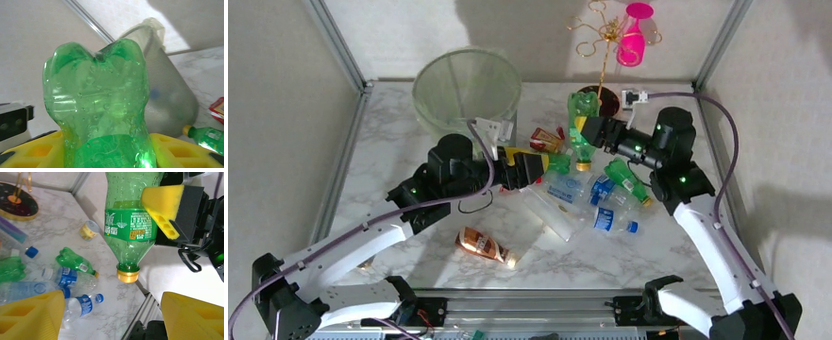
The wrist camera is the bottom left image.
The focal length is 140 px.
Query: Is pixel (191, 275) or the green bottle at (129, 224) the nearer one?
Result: green bottle at (129, 224)
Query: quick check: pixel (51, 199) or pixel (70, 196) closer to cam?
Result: pixel (51, 199)
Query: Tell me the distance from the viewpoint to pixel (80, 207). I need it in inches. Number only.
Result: 29.6
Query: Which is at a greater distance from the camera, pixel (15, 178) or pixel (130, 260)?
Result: pixel (15, 178)
